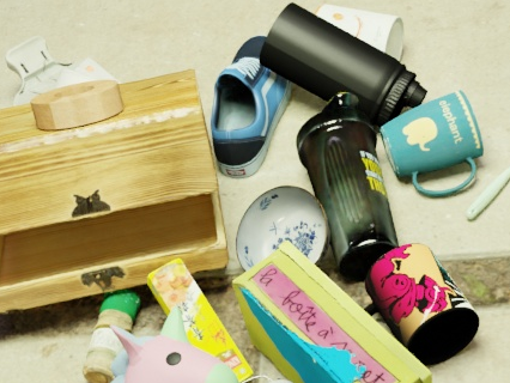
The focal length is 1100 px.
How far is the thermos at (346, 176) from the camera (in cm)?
125.0
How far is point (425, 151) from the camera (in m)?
1.239
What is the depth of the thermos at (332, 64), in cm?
134.6
